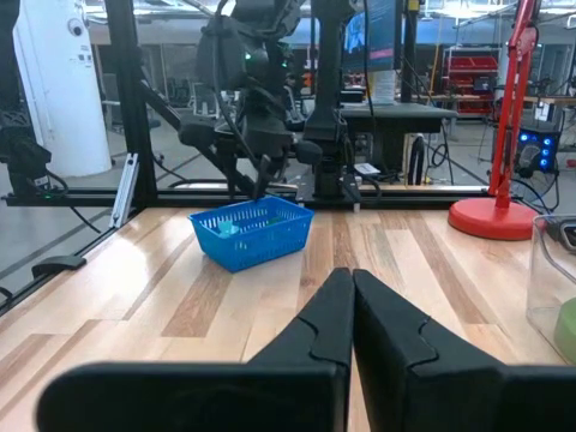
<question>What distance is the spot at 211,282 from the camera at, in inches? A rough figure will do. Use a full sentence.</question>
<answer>Along the camera's viewing axis, the spot at 211,282 is 20 inches out.</answer>
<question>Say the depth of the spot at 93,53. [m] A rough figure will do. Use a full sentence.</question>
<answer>The spot at 93,53 is at a depth of 3.51 metres.</answer>
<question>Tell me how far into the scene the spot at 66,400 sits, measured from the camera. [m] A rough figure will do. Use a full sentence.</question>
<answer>The camera is separated from the spot at 66,400 by 0.04 metres.</answer>
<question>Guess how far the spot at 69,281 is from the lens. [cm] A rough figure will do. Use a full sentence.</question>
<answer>The camera is separated from the spot at 69,281 by 51 centimetres.</answer>
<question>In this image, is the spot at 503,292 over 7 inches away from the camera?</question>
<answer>Yes.</answer>
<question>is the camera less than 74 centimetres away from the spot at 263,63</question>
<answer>Yes.</answer>
